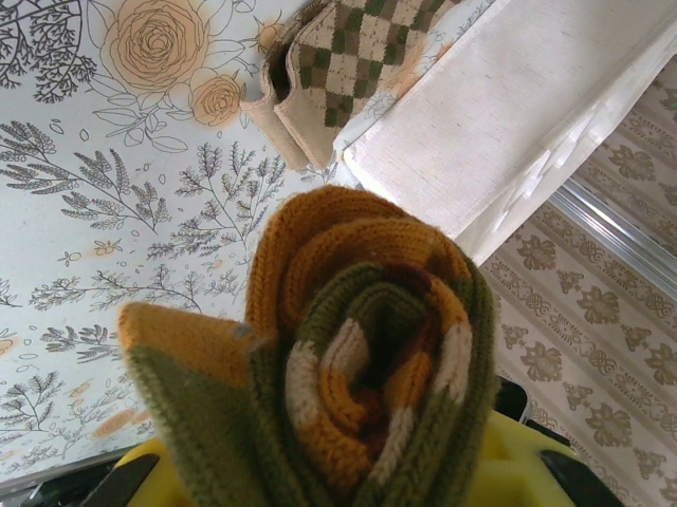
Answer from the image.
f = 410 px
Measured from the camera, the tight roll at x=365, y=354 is 7 centimeters away.
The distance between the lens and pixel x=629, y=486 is 62 centimeters.
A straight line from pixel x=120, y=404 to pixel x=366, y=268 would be 38 centimeters long.
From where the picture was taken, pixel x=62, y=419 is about 31 centimeters away.
